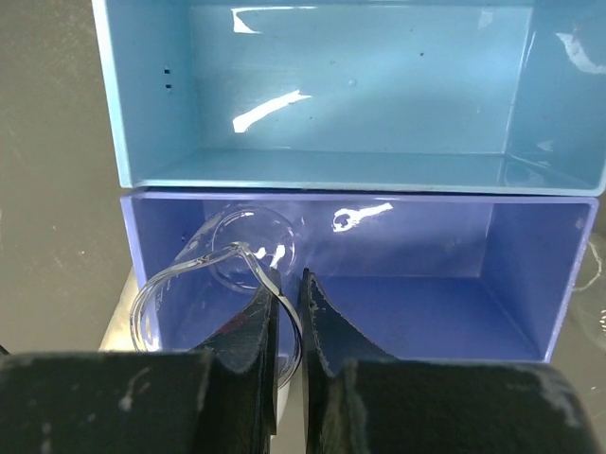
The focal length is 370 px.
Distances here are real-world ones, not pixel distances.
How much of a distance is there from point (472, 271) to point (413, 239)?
0.040m

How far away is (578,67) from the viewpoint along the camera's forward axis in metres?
0.135

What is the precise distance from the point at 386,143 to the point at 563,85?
7.6 centimetres

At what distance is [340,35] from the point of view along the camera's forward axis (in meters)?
0.172

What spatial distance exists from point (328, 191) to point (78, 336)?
0.217m

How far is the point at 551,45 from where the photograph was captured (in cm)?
15.1

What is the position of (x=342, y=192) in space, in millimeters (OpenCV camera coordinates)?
(14, -13, 132)

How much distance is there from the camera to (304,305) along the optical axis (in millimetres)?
109

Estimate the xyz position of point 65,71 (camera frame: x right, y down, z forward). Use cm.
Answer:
(-12.2, -8.2, 18.8)

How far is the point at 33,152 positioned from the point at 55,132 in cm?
1.9

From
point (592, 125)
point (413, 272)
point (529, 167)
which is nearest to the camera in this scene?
point (592, 125)

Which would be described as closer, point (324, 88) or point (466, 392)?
point (466, 392)

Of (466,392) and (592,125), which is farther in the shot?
(592,125)

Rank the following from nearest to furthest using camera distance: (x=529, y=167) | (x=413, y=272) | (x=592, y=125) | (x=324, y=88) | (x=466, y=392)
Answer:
(x=466, y=392) → (x=592, y=125) → (x=529, y=167) → (x=324, y=88) → (x=413, y=272)

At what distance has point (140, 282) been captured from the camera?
14.1 centimetres

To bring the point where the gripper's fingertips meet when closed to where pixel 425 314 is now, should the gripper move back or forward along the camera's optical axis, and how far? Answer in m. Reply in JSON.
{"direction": "forward", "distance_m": 0.033}

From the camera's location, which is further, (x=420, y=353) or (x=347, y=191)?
(x=420, y=353)

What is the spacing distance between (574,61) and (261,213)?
14.5 centimetres

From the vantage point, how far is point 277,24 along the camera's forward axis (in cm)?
17.2

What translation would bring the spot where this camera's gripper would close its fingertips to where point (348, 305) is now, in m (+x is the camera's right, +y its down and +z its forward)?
(0.027, 0.018, 0.040)

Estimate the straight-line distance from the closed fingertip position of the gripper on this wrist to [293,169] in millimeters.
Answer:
44

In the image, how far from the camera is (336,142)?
18.9 cm

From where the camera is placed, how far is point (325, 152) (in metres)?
0.189

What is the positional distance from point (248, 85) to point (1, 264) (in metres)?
0.194

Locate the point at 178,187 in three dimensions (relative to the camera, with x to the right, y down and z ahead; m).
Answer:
(-0.046, -0.016, 0.136)

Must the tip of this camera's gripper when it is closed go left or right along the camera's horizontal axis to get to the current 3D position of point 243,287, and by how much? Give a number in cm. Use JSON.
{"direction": "left", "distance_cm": 2.8}

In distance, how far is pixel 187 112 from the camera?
174 millimetres
